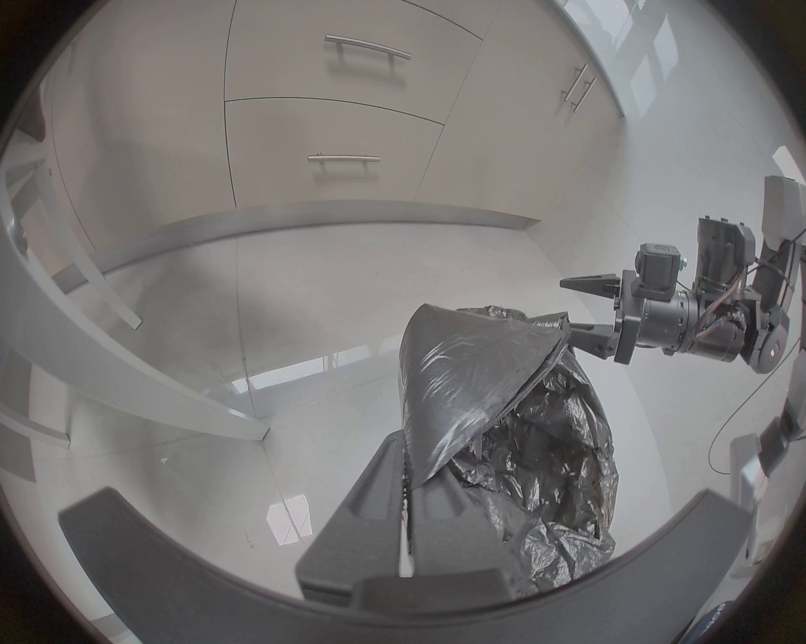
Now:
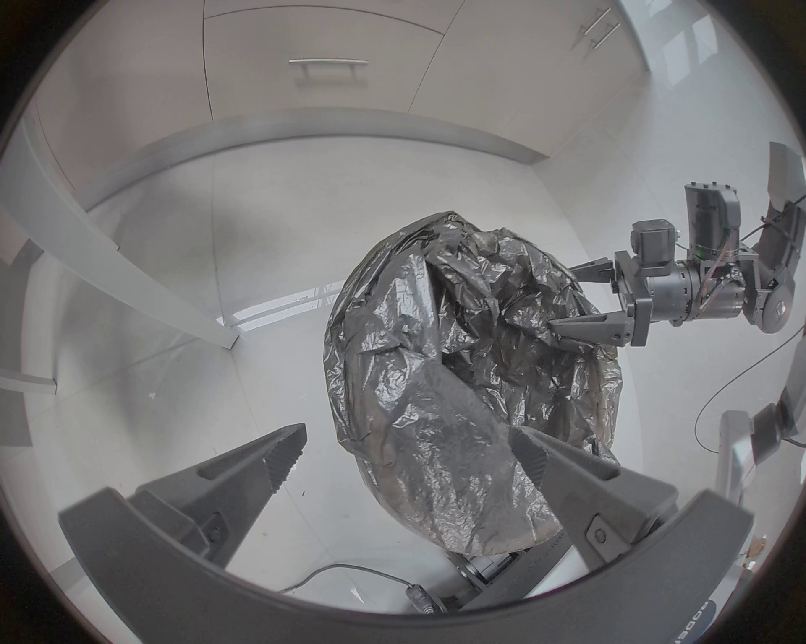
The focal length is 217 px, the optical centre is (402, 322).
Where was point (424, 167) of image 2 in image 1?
[430, 250]
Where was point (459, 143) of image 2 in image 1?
[458, 219]
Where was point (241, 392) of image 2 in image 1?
[273, 481]
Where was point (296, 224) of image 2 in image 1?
[318, 315]
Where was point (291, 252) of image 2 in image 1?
[316, 344]
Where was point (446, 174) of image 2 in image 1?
[450, 254]
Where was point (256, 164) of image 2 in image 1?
[277, 252]
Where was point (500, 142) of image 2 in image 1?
[495, 214]
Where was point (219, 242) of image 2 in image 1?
[245, 331]
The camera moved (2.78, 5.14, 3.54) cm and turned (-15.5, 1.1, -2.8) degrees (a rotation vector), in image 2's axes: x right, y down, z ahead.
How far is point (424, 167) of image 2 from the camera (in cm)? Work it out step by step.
In image 1: (430, 250)
Lens distortion: too large to triangulate
Depth: about 53.8 cm
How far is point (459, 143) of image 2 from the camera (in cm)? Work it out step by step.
In image 1: (458, 219)
Lens distortion: too large to triangulate
Depth: about 63.6 cm
